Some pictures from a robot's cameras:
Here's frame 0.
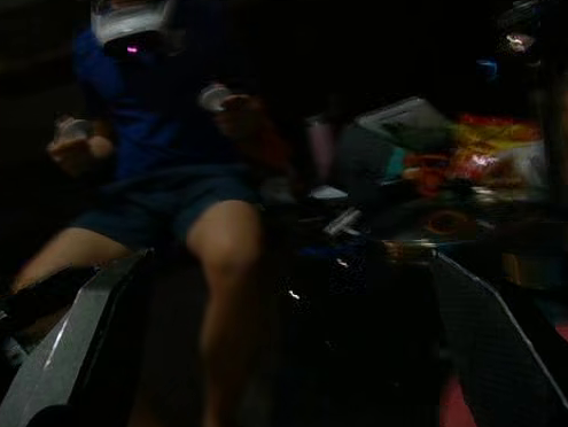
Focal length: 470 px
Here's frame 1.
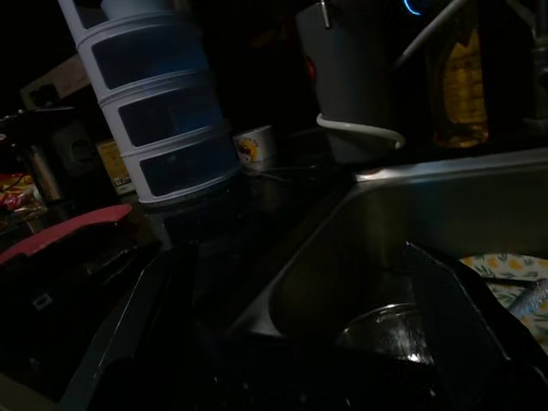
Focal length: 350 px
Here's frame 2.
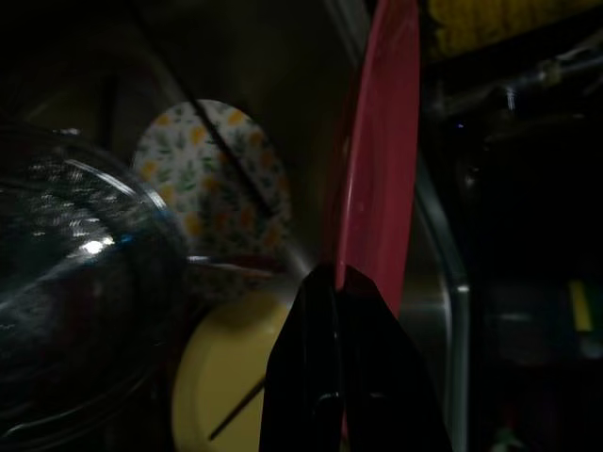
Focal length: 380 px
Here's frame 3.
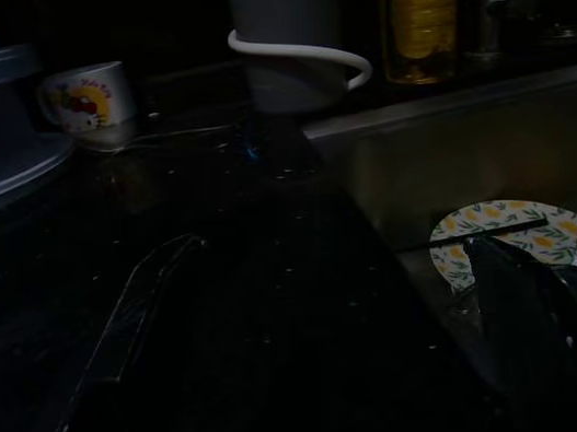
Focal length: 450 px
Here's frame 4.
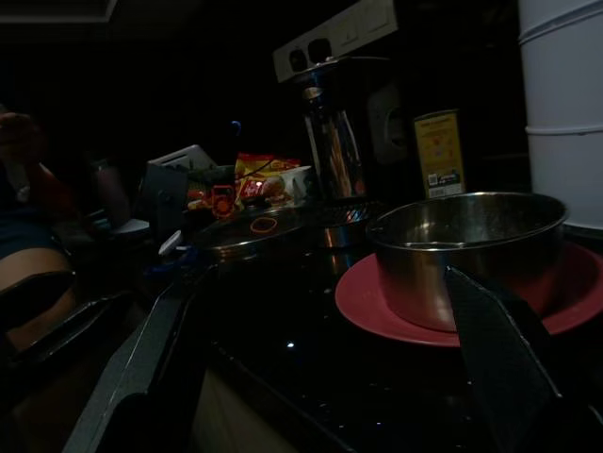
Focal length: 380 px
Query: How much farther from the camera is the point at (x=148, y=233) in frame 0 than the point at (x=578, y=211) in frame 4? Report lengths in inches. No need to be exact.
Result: 24 inches
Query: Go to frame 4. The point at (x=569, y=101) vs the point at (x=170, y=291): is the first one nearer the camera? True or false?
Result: false
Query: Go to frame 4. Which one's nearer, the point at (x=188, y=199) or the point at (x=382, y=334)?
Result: the point at (x=382, y=334)
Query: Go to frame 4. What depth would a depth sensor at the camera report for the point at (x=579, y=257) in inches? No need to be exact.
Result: ~12 inches
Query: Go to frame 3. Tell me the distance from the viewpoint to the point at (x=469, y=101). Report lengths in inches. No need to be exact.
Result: ~19 inches
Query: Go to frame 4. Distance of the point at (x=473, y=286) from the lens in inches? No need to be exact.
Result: ~4 inches
